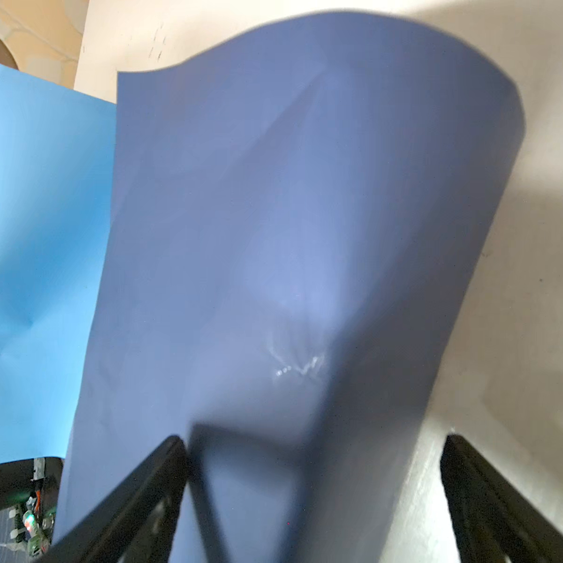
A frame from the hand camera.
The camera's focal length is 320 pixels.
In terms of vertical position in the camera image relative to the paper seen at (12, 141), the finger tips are further down.
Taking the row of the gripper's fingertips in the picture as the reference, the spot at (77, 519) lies below it.
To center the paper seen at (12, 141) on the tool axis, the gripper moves 14.6 centimeters left and 7.2 centimeters up.
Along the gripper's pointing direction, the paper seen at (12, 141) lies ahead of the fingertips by 10.4 centimeters.
